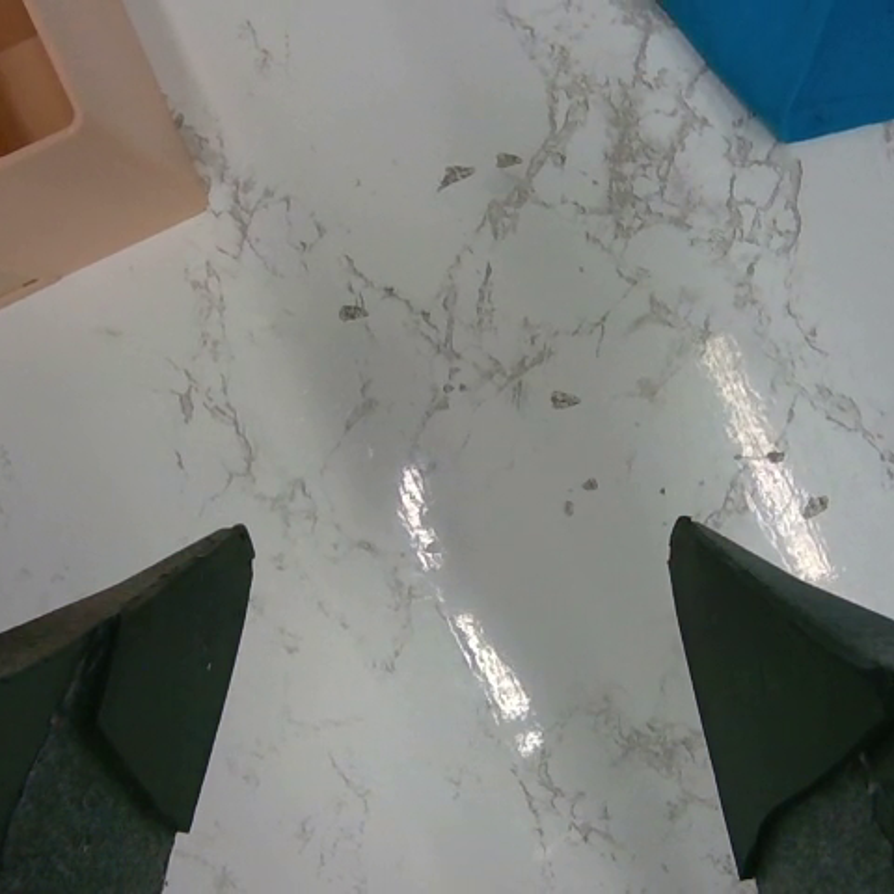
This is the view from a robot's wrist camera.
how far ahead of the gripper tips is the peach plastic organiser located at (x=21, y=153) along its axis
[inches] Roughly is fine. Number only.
4
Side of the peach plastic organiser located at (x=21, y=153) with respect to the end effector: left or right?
left
